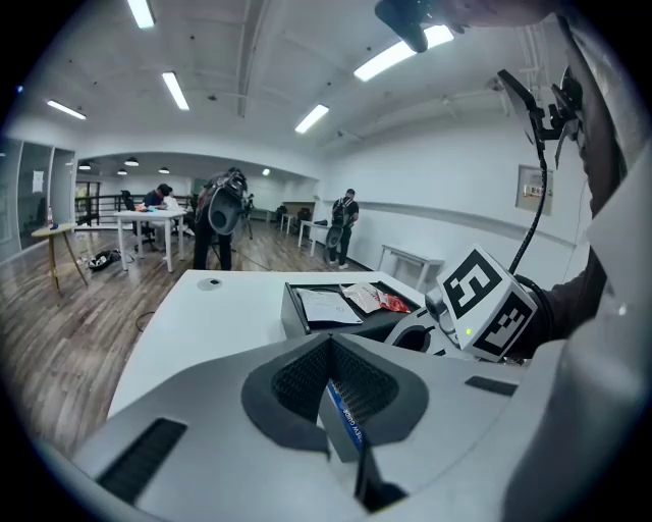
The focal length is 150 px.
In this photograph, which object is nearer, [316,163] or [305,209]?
[316,163]

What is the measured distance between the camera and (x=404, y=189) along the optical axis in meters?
2.359

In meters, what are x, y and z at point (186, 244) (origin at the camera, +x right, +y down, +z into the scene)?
(-2.799, -0.301, 2.440)

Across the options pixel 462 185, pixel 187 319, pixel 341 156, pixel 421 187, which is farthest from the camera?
pixel 341 156

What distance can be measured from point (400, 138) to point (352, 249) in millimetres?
2522

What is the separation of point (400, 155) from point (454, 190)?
122.5 centimetres

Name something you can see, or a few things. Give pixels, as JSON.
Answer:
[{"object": "thin blue packet", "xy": [346, 423]}]

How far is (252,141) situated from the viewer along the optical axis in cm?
319.1

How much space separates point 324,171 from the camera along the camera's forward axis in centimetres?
445.0

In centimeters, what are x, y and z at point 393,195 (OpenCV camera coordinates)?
(120.2, -116.5, 256.0)

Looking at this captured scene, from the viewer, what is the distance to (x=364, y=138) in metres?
3.041

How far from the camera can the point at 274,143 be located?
3.470 m

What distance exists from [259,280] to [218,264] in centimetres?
222.3

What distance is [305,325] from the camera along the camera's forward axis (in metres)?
0.173

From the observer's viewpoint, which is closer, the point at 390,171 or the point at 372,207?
the point at 390,171

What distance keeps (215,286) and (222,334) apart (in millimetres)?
174

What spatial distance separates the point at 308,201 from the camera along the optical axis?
5.021 m

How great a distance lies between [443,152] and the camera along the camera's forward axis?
1704 millimetres
